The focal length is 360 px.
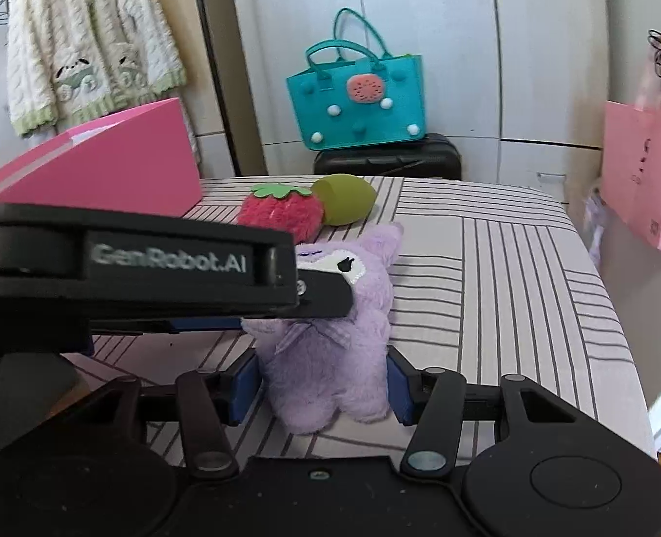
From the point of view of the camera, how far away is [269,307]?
9.0 centimetres

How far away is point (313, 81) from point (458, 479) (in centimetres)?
82.6

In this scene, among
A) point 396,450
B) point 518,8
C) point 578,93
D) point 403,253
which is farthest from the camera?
point 578,93

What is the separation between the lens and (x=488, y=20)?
27.85 inches

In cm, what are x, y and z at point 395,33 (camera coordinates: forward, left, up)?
(78.9, -17.2, 60.7)

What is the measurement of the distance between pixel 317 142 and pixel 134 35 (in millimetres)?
702

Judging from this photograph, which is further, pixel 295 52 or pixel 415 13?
pixel 295 52

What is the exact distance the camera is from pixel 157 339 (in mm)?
195

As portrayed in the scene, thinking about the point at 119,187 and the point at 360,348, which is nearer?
the point at 360,348

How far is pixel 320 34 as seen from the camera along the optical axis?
828 mm

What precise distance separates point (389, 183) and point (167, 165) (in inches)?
8.21

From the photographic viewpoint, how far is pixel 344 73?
2.359 feet

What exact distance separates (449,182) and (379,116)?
1.685 ft

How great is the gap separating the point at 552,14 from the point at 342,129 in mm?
671

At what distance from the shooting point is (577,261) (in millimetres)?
214

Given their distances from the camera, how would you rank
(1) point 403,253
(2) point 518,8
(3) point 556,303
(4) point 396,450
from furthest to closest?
1. (2) point 518,8
2. (1) point 403,253
3. (3) point 556,303
4. (4) point 396,450

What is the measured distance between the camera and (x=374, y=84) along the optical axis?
0.71m

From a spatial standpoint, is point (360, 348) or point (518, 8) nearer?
point (360, 348)

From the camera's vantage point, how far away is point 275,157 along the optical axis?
1.07 m

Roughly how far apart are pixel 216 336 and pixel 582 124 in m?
1.08

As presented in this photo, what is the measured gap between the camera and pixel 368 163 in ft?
2.61

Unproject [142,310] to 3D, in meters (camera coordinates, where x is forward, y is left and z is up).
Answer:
(0.072, 0.041, -0.009)

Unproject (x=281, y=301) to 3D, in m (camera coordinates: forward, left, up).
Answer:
(0.089, 0.012, -0.008)
